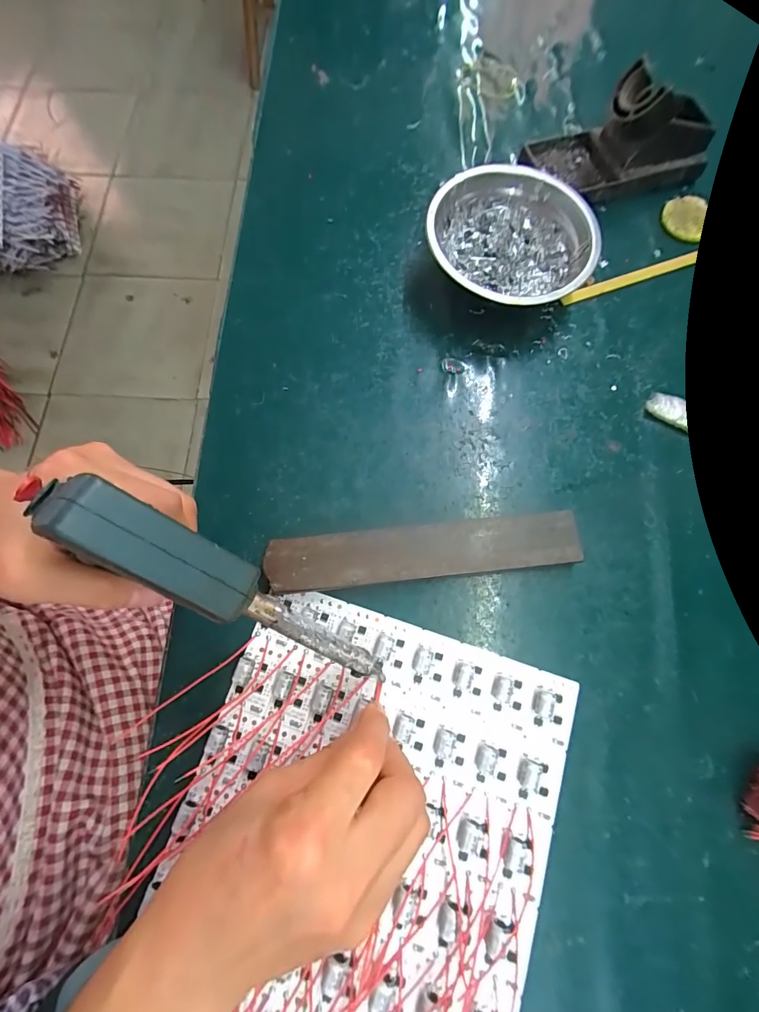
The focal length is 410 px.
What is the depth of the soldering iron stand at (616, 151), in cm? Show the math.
Edges: (518, 161), (714, 129)
True size ≈ 16.1 cm
Size in pixels = √((714 − 518)² + (161 − 129)²) = 199 px
Depth = focal length × true size / size in pixels = 410 × 16.1 / 199 = 33.2 cm
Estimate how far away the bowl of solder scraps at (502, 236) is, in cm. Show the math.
Edges: (425, 235), (601, 235)
True size ≈ 13.6 cm
Size in pixels = 601 − 425 = 176 px
Depth = focal length × true size / size in pixels = 410 × 13.6 / 176 = 31.7 cm
